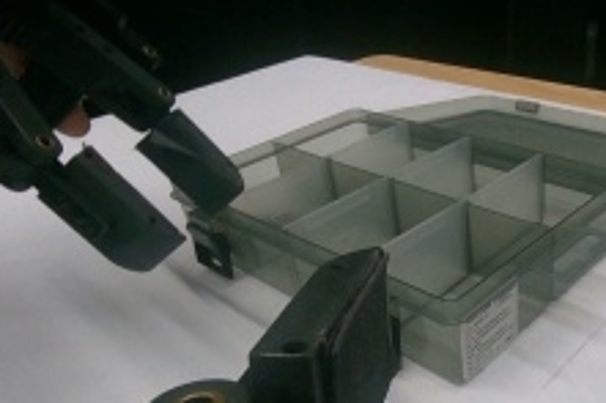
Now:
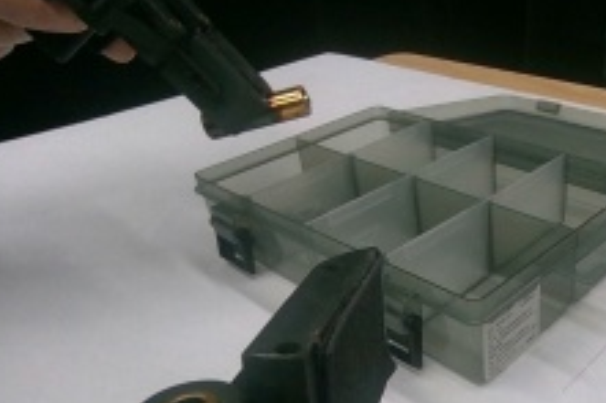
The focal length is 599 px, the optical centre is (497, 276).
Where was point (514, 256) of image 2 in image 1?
[492, 255]
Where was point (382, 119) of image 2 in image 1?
[360, 121]
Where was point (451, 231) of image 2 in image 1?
[428, 232]
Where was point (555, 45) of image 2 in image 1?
[536, 45]
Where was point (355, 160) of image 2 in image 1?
[332, 163]
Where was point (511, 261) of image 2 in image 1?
[489, 261]
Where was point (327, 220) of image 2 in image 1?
[305, 223]
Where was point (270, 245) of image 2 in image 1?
[247, 250]
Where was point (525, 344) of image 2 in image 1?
[504, 343]
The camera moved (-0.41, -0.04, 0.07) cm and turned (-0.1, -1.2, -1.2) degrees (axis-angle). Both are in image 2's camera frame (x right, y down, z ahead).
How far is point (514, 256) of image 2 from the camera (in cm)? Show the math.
Match in image 1: (492, 255)
Lens distortion: small
With the camera's turn undone = (492, 255) rotated by (0.1, 1.2, 1.2) degrees = (505, 254)
Disparity in x = 505 - 514 = -9 px, too small to triangulate
Depth by eye: about 27.4 cm
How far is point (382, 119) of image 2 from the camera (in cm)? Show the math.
Match in image 1: (360, 121)
Lens distortion: small
With the camera's turn undone = (360, 121) rotated by (0.1, 1.2, 1.2) degrees = (376, 118)
Disparity in x = 376 - 382 = -6 px, too small to triangulate
Depth by eye: about 38.5 cm
